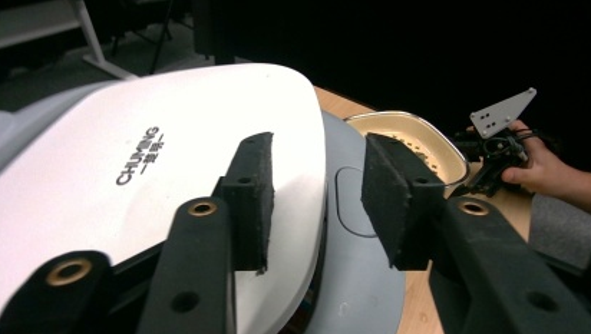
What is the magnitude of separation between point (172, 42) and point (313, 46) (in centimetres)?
129.4

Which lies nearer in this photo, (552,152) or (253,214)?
(253,214)

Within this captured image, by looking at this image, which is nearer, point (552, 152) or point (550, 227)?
point (552, 152)

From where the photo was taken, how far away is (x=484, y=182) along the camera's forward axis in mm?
450

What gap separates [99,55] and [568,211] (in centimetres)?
264.5

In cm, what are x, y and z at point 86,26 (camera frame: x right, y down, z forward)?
(-117.5, -79.2, 175.0)

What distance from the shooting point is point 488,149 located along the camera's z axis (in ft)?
1.487

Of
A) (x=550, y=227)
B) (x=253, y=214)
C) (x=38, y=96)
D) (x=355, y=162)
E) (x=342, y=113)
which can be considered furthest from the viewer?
(x=38, y=96)

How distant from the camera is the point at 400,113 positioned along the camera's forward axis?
423 mm

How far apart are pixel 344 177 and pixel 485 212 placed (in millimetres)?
88

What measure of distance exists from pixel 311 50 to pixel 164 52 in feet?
3.902

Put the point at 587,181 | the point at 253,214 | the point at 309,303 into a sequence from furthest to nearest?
the point at 587,181
the point at 309,303
the point at 253,214

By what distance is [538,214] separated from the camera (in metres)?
1.403

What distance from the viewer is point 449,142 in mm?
387

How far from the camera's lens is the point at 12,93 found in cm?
165.2

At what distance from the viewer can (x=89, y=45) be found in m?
1.830

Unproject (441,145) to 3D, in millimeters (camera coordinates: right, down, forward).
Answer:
(186, -27, 396)

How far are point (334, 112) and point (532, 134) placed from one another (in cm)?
33.4

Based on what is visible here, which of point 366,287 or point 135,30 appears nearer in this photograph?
point 366,287

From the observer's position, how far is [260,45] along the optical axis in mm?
1589

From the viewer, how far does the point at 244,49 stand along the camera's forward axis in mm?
1679

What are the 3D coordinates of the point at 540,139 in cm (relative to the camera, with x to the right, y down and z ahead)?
(35.1, -3.9, 44.2)

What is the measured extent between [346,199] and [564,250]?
5.259 ft
